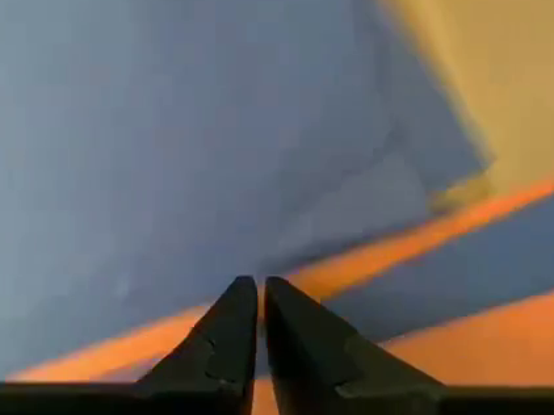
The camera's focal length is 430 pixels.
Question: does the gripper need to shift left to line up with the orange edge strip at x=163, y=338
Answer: Yes.

